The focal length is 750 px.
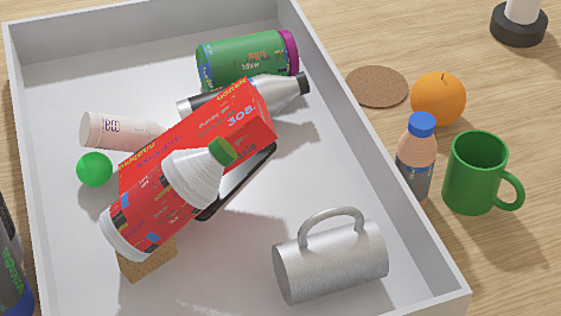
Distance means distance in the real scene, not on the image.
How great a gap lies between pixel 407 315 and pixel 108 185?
411mm

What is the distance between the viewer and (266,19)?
116.9 centimetres

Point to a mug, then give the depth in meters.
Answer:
(477, 183), 0.856 meters

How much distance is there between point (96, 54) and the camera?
110.9 centimetres

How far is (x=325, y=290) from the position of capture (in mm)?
785

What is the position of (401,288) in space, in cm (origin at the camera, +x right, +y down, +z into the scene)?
(13.4, 14.4, 82.5)

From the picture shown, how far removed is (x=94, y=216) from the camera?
898mm

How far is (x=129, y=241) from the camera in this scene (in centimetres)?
75.9

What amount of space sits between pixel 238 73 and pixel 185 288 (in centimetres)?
31.2

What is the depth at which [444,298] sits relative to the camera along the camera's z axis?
0.731m

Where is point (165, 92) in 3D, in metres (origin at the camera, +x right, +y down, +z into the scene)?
(-0.160, -0.092, 1.051)

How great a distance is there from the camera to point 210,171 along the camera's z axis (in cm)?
75.0

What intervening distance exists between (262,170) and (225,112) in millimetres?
136

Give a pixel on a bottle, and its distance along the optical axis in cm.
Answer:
(418, 155), 83.8 cm

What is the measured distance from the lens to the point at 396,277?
83.5 cm

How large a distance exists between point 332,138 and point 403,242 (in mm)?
189
